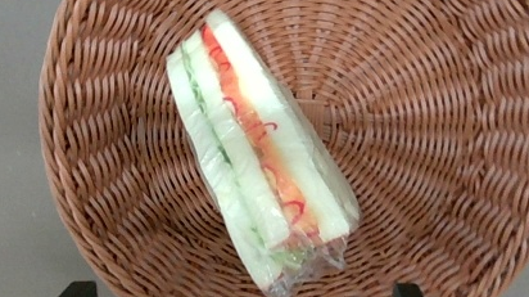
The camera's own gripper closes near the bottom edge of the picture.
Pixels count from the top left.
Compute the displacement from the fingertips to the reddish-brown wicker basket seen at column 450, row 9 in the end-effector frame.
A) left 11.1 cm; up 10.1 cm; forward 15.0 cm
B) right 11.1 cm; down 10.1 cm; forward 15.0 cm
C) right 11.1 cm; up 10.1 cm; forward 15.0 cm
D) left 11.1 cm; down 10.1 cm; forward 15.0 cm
C
